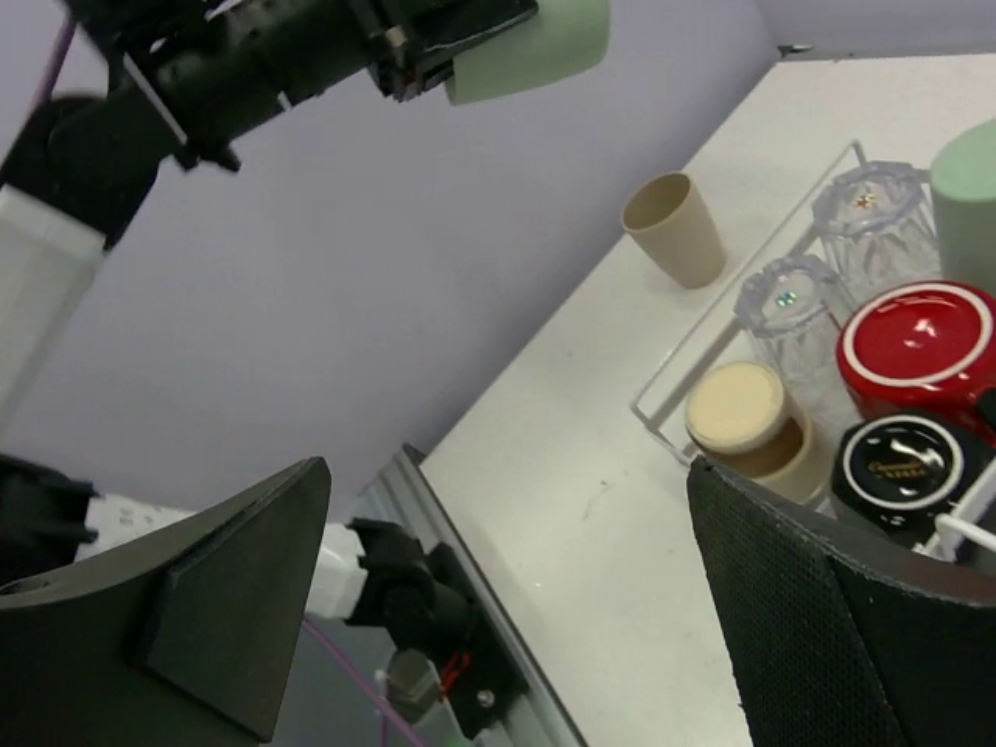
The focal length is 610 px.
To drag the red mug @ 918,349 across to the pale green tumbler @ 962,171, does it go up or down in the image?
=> up
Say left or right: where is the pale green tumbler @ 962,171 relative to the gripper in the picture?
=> right
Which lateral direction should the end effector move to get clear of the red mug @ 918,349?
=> left
